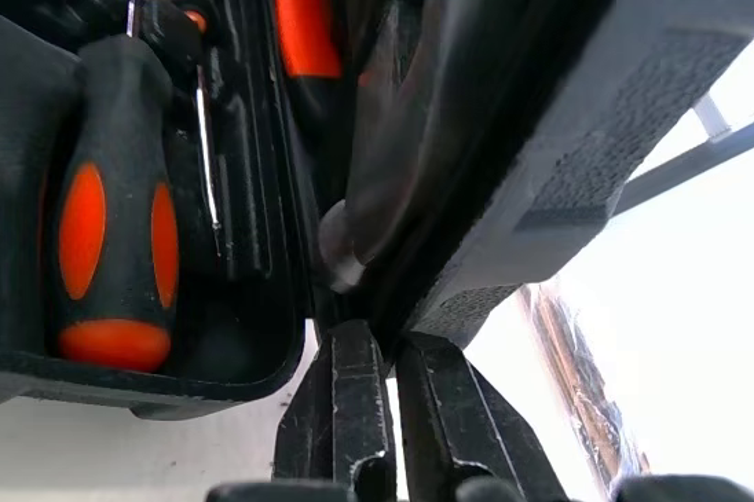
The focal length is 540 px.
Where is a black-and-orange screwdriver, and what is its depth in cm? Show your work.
Location: (114, 245)
Edge pixels: (65, 184), (168, 184)
Apparent size = 168 - 65 = 103 px
Physical size: about 2.3 cm
Depth = focal length * physical size / apparent size = 540 * 2.3 / 103 = 12.1 cm
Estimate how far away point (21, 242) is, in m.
0.104
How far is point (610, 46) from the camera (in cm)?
6.5
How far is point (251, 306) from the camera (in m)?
0.151
